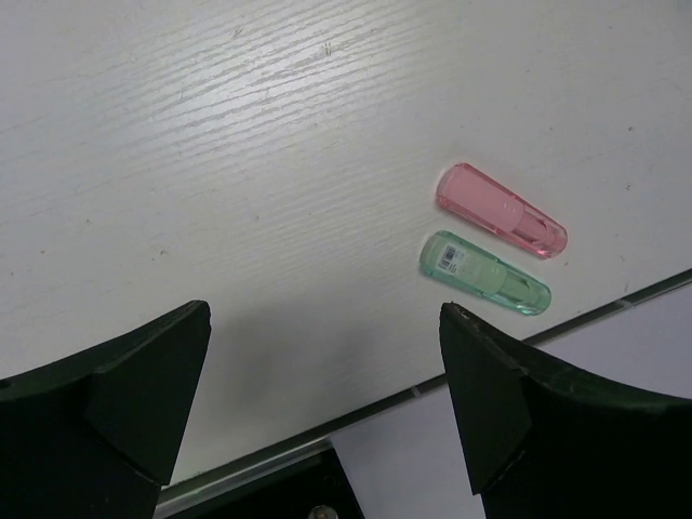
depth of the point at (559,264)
I'd estimate 26.4 cm.
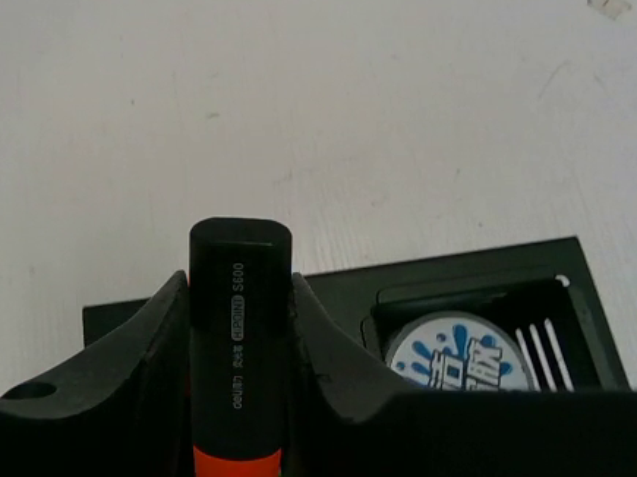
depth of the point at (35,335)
I'd estimate 31.3 cm.
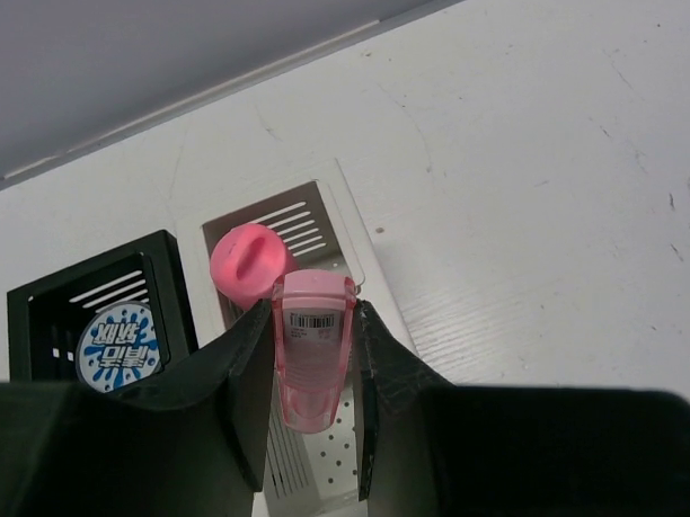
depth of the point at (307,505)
I'd estimate 26.1 cm.
